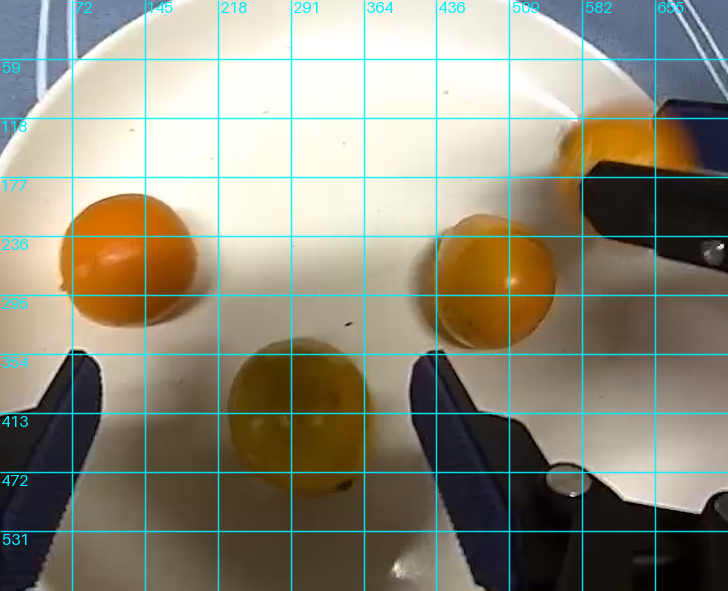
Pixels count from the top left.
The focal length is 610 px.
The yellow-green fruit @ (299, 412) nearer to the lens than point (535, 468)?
No
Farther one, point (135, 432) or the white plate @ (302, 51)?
white plate @ (302, 51)
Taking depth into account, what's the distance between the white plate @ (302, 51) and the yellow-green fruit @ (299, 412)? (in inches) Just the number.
5.2
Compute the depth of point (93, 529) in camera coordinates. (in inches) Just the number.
5.8
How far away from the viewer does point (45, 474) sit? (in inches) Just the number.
3.2
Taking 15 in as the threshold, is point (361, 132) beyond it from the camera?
No
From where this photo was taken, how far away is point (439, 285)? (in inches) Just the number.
7.0
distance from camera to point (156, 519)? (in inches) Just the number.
6.3
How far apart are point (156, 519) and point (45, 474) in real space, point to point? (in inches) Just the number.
3.4
